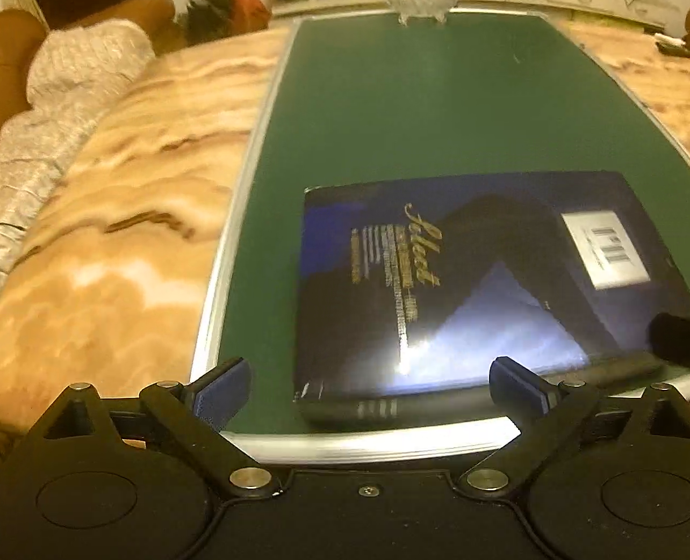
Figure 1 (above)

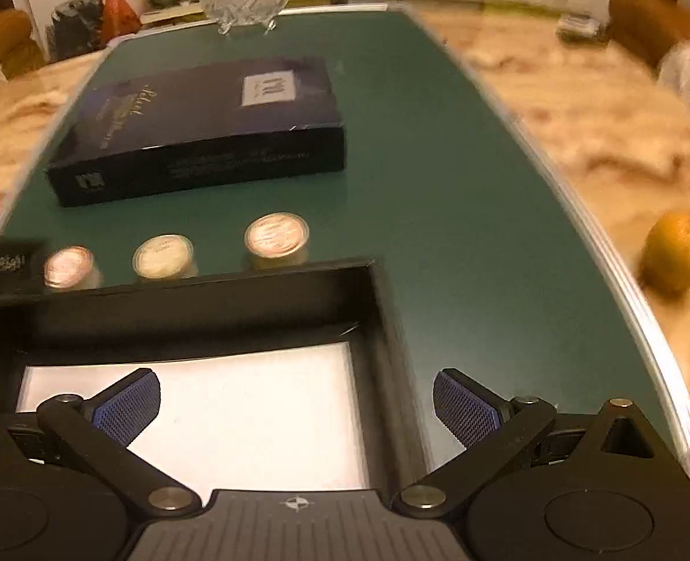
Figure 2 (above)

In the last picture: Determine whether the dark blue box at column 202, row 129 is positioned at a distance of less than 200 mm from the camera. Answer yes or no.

no

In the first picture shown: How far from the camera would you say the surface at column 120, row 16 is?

1063 mm

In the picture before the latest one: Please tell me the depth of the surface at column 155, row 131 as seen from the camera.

552 mm

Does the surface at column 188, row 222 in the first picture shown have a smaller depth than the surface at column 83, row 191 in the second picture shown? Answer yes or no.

no

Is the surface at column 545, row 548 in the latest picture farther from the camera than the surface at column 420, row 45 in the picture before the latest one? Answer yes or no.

no

